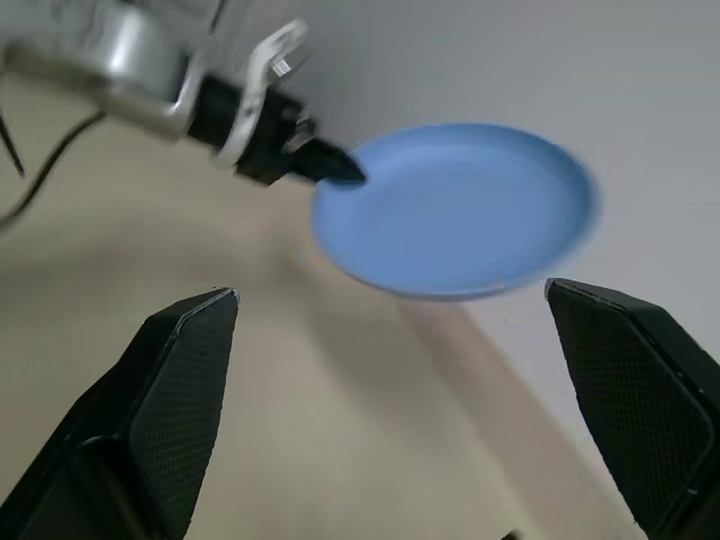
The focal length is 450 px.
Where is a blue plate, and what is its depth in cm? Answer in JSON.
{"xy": [466, 208], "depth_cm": 34.9}
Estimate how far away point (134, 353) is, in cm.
6.8
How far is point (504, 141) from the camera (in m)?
0.379
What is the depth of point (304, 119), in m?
0.347
